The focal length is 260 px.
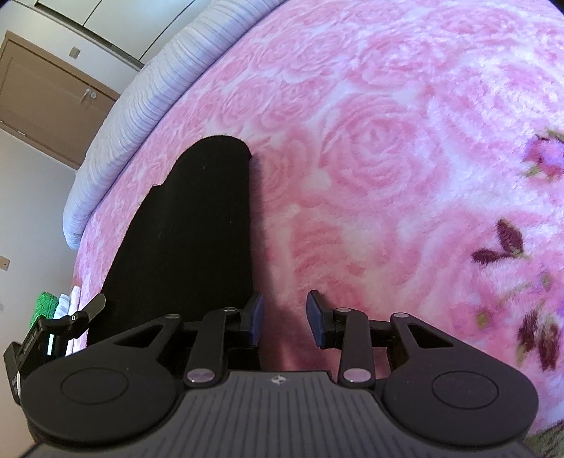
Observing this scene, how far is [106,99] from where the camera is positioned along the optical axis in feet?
5.230

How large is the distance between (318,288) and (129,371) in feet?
0.419

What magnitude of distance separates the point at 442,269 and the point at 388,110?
0.448 feet

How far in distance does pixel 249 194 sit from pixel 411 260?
0.565 ft

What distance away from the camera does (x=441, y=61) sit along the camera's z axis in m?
0.161

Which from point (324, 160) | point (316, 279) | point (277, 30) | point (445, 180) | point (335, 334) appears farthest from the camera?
point (277, 30)

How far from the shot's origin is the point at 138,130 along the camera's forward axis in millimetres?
704

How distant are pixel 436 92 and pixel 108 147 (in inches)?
37.91

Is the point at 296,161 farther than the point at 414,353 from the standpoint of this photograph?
Yes

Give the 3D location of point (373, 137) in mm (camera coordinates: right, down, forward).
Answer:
(71, -78, 183)

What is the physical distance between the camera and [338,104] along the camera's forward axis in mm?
227

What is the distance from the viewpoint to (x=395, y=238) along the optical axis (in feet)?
0.470

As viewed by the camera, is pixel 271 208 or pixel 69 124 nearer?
pixel 271 208

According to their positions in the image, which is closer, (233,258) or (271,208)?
(233,258)

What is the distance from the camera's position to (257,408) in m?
0.047

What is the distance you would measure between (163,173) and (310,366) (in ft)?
1.544

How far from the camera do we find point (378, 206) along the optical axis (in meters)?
0.159

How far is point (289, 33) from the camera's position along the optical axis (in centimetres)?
38.9

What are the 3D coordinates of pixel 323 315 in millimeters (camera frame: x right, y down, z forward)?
(17, 31, 103)

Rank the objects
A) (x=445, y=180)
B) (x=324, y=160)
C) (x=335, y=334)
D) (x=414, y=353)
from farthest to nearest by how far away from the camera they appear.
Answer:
(x=324, y=160), (x=445, y=180), (x=335, y=334), (x=414, y=353)

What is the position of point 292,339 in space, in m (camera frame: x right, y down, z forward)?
(0.008, 0.065, 0.161)

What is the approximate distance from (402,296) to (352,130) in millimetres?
141

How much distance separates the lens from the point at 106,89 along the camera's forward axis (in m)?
1.535
